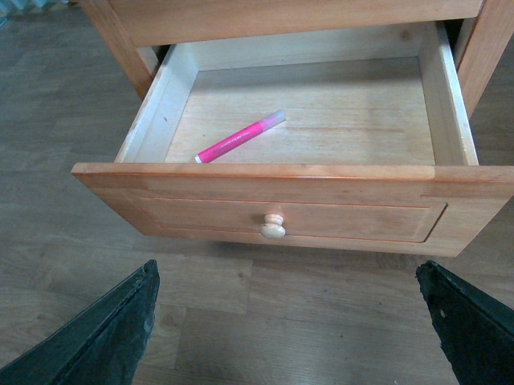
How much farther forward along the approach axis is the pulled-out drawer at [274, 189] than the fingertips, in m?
0.164 m in the pointing direction.
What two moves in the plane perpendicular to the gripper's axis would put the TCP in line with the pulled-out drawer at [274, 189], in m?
Move 0.006 m right and 0.062 m down.
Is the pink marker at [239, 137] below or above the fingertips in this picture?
The pink marker at [239, 137] appears above the fingertips in the picture.
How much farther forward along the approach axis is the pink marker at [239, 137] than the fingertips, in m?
0.324 m in the pointing direction.
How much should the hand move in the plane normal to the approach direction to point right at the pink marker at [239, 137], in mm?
It's 32 mm left and 72 mm down in the gripper's frame.
